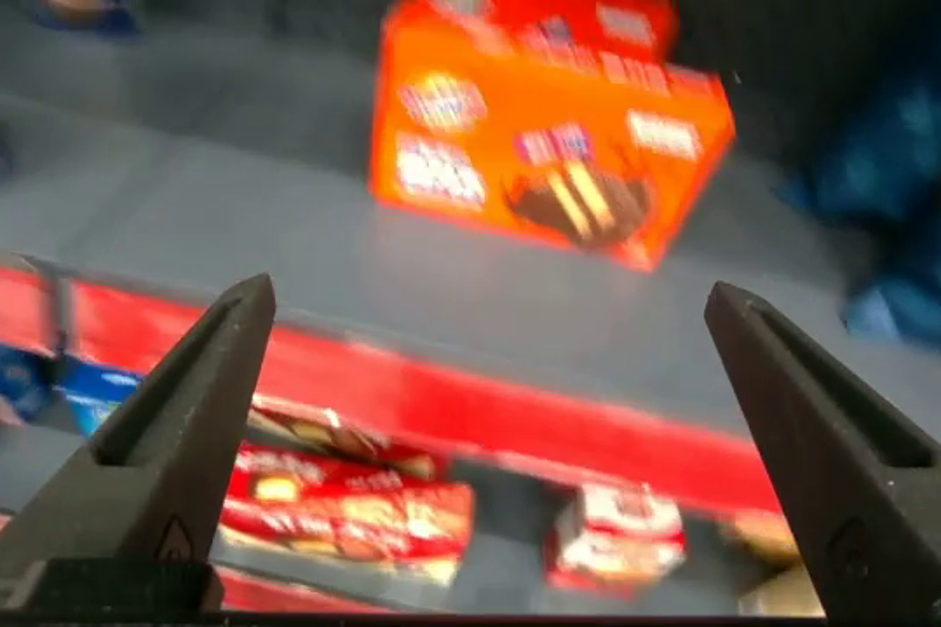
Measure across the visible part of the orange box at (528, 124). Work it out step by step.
Real size ≈ 18.4 cm
Endpoints: (377, 112), (729, 141)
Apparent size = sqrt((729 - 377)^2 + (141 - 112)^2) = 353 px
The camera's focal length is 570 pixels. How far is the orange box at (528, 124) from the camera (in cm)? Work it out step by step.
Depth = focal length * real size / apparent size = 570 * 18.4 / 353 = 29.7 cm
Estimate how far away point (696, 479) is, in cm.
28.8
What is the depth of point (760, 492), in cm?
28.7
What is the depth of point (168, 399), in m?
0.086
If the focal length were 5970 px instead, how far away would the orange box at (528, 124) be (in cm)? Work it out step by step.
Depth = focal length * real size / apparent size = 5970 * 18.4 / 353 = 311.2 cm
